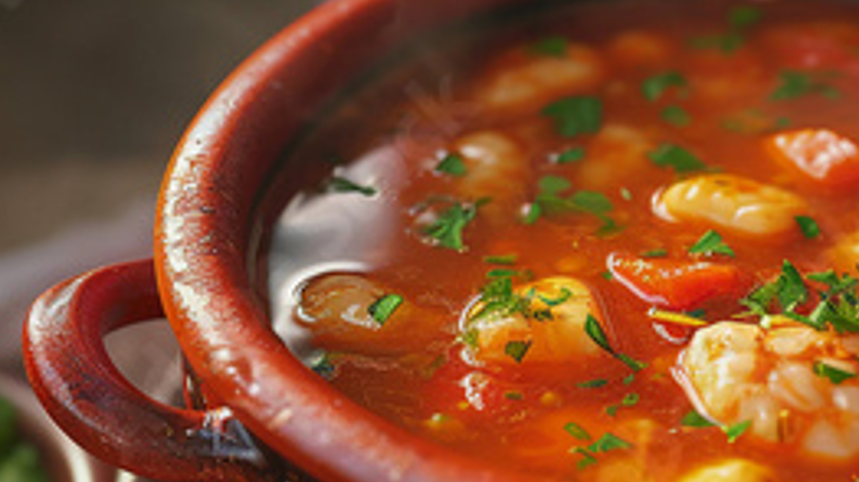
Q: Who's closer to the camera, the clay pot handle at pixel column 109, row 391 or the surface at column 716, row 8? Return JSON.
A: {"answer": "clay pot handle at pixel column 109, row 391"}
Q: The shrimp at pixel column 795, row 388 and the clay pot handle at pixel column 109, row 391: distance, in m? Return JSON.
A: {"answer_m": 0.104}
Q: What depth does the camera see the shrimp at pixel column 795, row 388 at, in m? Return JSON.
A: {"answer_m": 0.391}
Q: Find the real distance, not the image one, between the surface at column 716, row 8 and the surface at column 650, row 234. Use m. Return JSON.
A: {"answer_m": 0.081}
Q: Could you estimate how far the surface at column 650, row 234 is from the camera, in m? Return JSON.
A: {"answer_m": 0.445}
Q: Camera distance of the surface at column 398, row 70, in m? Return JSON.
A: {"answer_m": 0.479}
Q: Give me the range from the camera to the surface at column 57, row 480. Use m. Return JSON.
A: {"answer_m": 0.491}
